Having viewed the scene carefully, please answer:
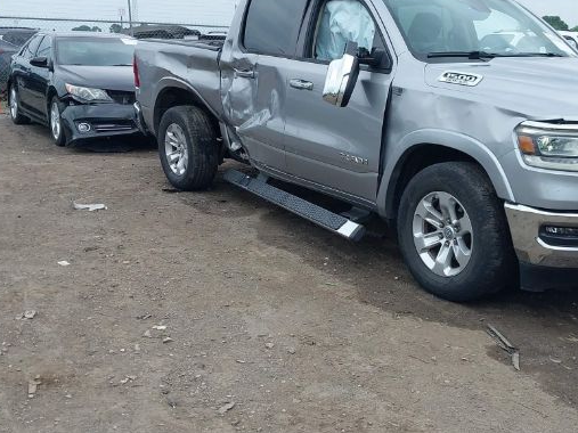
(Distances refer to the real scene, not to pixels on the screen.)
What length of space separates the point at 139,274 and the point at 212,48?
8.30 feet

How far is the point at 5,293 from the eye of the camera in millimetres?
4900

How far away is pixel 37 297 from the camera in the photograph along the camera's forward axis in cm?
483

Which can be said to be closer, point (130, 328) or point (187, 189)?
point (130, 328)

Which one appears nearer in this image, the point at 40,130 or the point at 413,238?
the point at 413,238

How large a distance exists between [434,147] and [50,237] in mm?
3155

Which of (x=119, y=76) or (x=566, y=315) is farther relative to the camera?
(x=119, y=76)

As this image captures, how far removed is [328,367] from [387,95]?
6.08ft

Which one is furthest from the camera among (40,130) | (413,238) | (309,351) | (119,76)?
(40,130)

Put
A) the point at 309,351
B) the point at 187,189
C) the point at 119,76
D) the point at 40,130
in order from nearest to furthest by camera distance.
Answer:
the point at 309,351
the point at 187,189
the point at 119,76
the point at 40,130

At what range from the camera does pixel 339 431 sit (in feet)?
10.9

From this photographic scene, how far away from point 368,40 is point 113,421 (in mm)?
3028

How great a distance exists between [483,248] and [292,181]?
6.89ft

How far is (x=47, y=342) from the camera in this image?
13.8 ft

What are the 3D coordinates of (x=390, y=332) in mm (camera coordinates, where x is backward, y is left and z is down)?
(-4291, -572, 650)

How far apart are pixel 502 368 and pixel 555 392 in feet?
1.04

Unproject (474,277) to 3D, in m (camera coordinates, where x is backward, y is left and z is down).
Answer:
(-4.36, -1.07, 0.35)

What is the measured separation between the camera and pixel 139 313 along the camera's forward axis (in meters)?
4.58

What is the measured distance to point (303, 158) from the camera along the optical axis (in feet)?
18.6

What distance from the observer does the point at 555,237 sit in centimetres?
397

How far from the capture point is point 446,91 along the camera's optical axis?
14.7 feet

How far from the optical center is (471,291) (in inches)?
175

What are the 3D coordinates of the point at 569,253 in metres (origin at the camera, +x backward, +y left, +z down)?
(-3.97, -1.49, 0.20)
